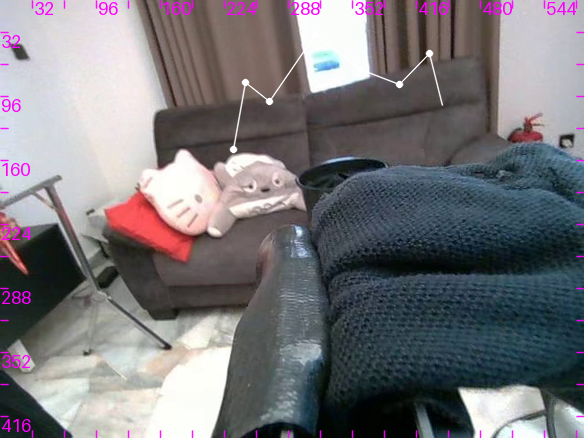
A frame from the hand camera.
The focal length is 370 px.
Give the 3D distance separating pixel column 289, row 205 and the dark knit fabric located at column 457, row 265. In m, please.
About 1.42 m.
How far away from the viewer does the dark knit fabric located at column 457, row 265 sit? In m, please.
About 0.06 m.
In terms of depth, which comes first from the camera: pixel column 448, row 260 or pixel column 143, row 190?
Pixel column 448, row 260.
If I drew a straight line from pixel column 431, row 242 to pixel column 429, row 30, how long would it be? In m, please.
About 1.94 m.
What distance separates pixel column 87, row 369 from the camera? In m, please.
About 1.41 m.
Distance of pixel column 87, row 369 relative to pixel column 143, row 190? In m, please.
About 0.72 m.
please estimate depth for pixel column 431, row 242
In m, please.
About 0.06 m.
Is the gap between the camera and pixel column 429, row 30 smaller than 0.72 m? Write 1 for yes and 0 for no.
0
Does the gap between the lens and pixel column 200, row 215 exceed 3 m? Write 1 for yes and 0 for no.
0
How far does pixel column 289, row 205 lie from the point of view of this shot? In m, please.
About 1.48 m.
